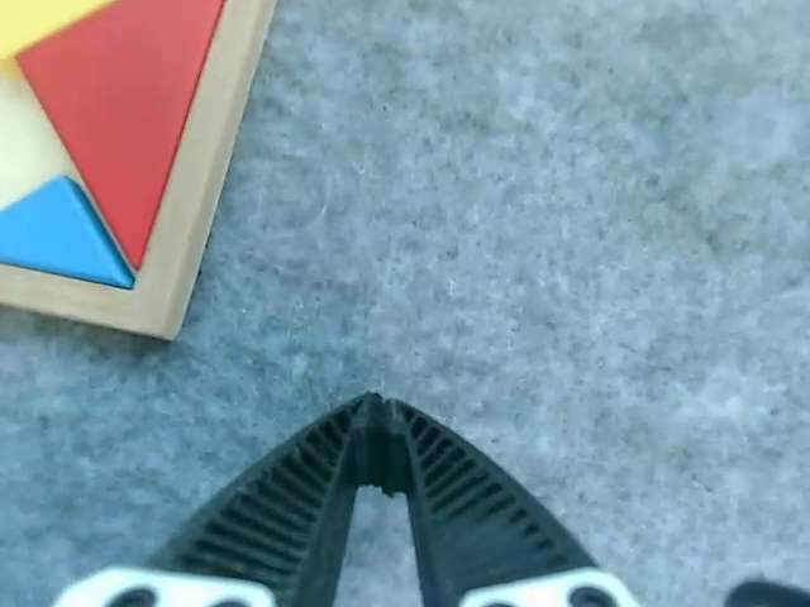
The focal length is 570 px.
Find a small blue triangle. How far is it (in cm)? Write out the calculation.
Position in the image: (52, 230)
Edge pixels: (61, 275), (79, 187)
Span in pixels = √((79 − 61)² + (275 − 187)²) = 90 px
Physical span ≈ 2.2 cm
Distance = focal length × physical span ÷ span in pixels = 570 × 2.2 ÷ 90 = 13.9 cm
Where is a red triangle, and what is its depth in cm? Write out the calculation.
Position in the image: (114, 79)
Edge pixels: (33, 87), (179, 133)
Span in pixels = √((179 − 33)² + (133 − 87)²) = 153 px
Physical span ≈ 4.0 cm
Distance = focal length × physical span ÷ span in pixels = 570 × 4.0 ÷ 153 = 14.9 cm
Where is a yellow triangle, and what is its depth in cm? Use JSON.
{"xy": [29, 22], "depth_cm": 15.0}
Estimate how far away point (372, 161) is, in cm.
15.2
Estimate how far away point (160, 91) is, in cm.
14.6
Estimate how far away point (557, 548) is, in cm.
8.4
